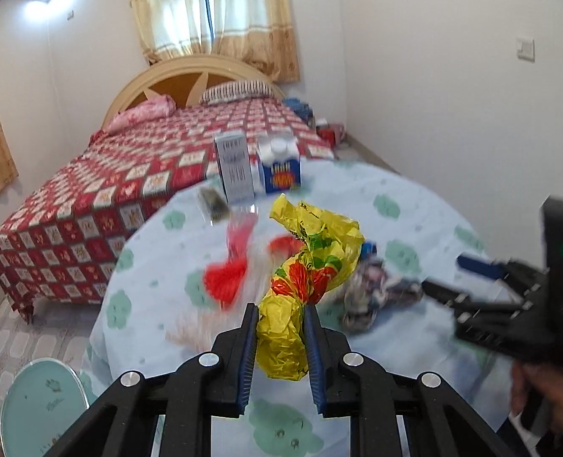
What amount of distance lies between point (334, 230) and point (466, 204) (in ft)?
4.349

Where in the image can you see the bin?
(41,408)

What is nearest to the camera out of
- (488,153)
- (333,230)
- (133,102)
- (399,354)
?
(333,230)

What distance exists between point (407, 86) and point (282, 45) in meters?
1.355

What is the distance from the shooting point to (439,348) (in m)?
0.203

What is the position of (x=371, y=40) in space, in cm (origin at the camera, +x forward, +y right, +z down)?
(158.4, 71.2, -153.0)

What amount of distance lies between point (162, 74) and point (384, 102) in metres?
2.063

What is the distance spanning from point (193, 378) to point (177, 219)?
0.429m

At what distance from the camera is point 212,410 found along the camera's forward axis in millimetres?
60

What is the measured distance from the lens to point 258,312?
0.115 m

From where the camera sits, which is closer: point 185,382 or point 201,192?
point 185,382

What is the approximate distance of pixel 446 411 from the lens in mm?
47

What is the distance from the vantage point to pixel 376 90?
1793 millimetres

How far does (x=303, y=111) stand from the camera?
2176 mm

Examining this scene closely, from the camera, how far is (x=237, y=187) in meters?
0.481

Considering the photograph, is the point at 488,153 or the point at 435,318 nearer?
the point at 435,318

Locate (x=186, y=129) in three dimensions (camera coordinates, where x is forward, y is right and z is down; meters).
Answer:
(1.257, -0.506, -0.539)

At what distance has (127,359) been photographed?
22.1cm
